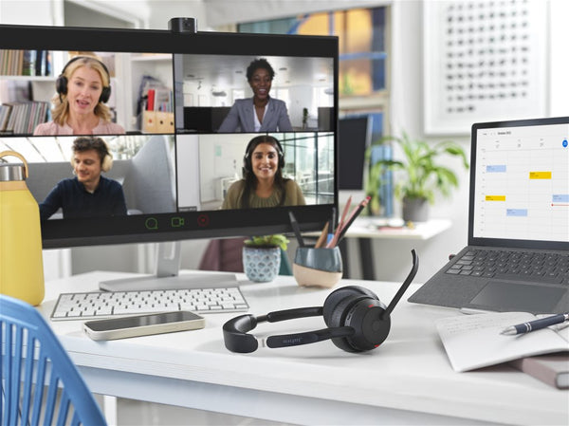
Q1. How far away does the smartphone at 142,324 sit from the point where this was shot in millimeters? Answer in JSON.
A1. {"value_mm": 1083}

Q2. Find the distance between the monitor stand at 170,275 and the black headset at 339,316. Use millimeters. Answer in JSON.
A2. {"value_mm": 504}

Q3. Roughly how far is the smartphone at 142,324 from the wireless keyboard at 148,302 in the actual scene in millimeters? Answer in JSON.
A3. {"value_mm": 129}

